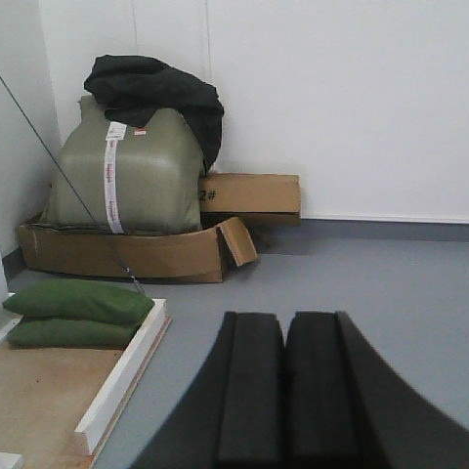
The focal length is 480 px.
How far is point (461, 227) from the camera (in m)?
2.42
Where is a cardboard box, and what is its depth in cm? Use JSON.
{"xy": [199, 256], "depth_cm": 195.8}
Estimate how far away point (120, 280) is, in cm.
204.3
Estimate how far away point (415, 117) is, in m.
2.26
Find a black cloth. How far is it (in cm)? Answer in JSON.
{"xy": [134, 85], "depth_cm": 200.3}
